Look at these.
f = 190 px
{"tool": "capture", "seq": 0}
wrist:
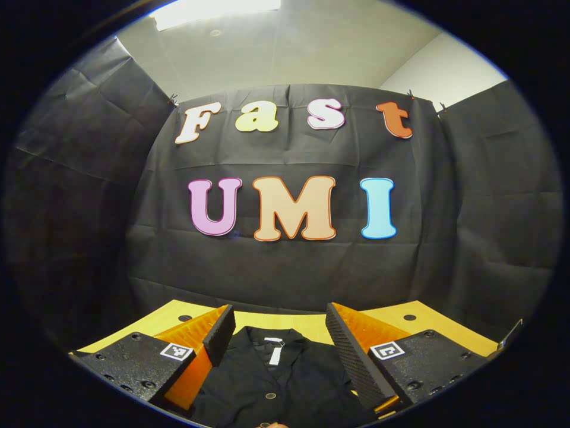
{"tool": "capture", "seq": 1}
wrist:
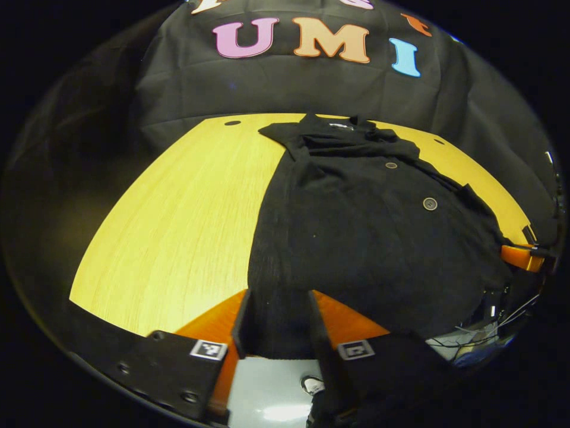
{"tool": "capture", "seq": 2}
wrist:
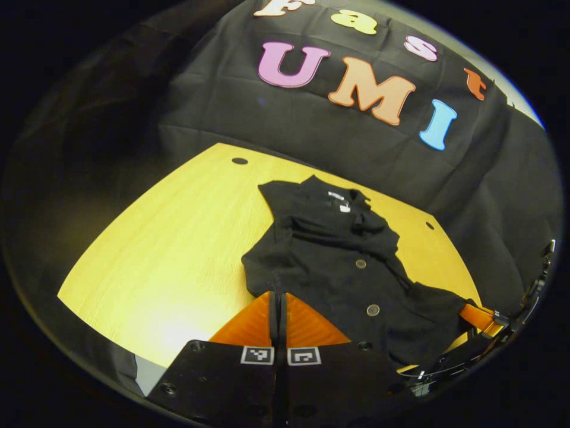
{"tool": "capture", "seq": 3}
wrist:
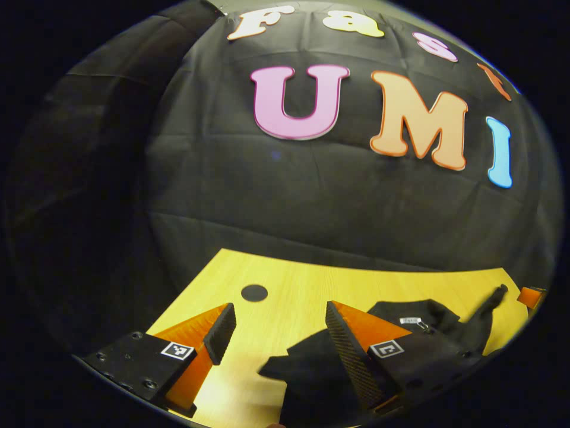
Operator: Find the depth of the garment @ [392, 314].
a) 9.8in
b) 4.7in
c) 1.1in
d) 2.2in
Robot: a)
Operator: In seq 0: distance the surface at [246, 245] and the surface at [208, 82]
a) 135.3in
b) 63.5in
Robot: b)
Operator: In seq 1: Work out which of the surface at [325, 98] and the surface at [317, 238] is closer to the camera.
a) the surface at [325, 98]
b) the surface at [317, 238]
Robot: b)
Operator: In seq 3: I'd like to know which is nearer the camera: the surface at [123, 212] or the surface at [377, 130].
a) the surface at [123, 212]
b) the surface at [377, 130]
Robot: b)
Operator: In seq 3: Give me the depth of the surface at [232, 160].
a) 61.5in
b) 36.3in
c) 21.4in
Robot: c)
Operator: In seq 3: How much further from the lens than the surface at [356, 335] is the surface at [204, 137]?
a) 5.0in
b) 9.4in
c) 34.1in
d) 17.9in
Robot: d)
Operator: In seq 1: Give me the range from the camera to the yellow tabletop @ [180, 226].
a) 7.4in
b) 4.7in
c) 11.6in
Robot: a)
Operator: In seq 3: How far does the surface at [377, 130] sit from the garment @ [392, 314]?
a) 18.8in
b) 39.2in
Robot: a)
